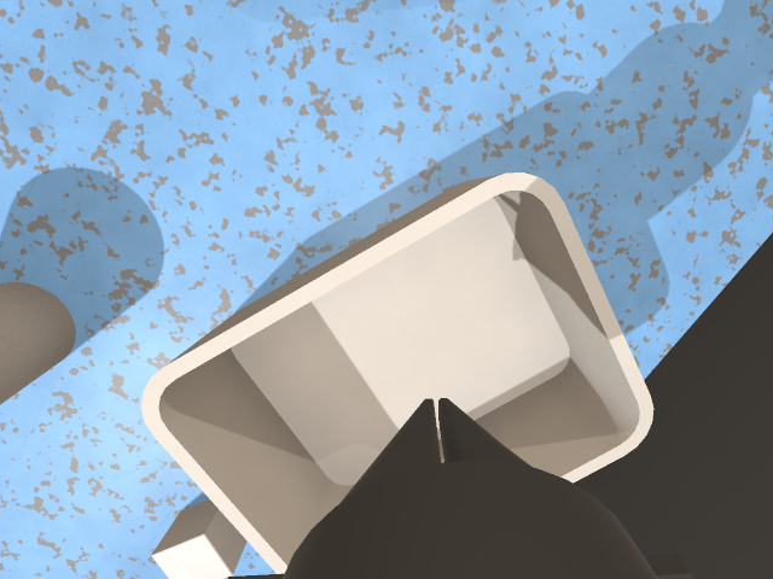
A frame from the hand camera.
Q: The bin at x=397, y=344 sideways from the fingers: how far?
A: left: 1.9 cm
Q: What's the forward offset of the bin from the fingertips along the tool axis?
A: 9.4 cm
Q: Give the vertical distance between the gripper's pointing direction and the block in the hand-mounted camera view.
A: down: 12.2 cm
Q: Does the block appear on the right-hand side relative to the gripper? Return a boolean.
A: false
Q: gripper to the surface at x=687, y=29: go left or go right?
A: right
